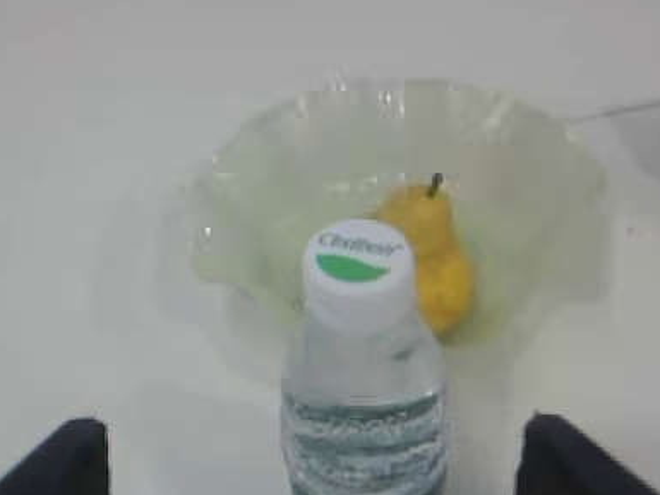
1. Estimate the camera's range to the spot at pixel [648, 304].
It's roughly 0.452 m from the lens.
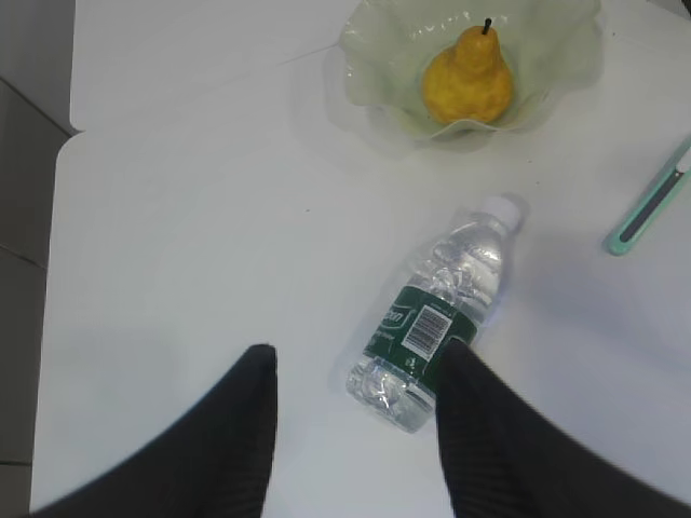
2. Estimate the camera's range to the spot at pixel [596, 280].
It's roughly 0.391 m from the lens.
